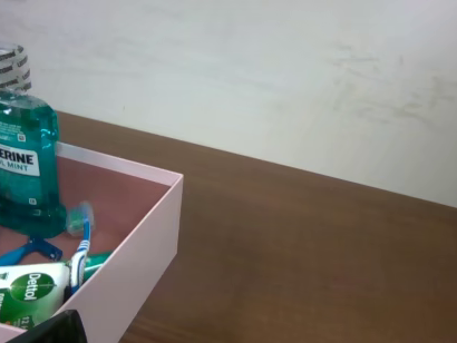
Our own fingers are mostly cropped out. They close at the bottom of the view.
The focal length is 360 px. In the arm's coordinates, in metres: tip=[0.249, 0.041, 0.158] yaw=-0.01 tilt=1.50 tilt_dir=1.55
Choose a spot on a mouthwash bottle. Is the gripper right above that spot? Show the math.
Mouthwash bottle: at (12, 118)
Spot straight below the gripper: below the image
Gap right in the image: about -0.196 m
Gap up in the image: about 0.218 m
Image right, in the arm's axes = (cos(yaw), sin(yaw)) = (cos(-0.01), sin(-0.01)) = (1.000, -0.010)
Image up, in the arm's axes = (-sin(yaw), cos(yaw)) = (0.010, 1.000)
Move = gap right * image right + gap up * image up = -0.196 * (1.000, -0.010) + 0.218 * (0.010, 1.000) = (-0.194, 0.220) m
New position = tip + move = (0.249, 0.041) + (-0.194, 0.220) = (0.055, 0.261) m
Length of the move = sqrt((-0.194)^2 + 0.220^2) = 0.293 m
Lined up (within 0.02 m)? 0.293 >= 0.02, so no
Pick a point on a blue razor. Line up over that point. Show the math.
Blue razor: at (42, 246)
Spot straight below the gripper: below the image
Gap right in the image: about -0.177 m
Gap up in the image: about 0.207 m
Image right, in the arm's axes = (cos(yaw), sin(yaw)) = (cos(-0.01), sin(-0.01)) = (1.000, -0.010)
Image up, in the arm's axes = (-sin(yaw), cos(yaw)) = (0.010, 1.000)
Move = gap right * image right + gap up * image up = -0.177 * (1.000, -0.010) + 0.207 * (0.010, 1.000) = (-0.175, 0.209) m
New position = tip + move = (0.249, 0.041) + (-0.175, 0.209) = (0.074, 0.250) m
Length of the move = sqrt((-0.175)^2 + 0.209^2) = 0.273 m
Already lined up (within 0.02 m)? 0.273 >= 0.02, so no
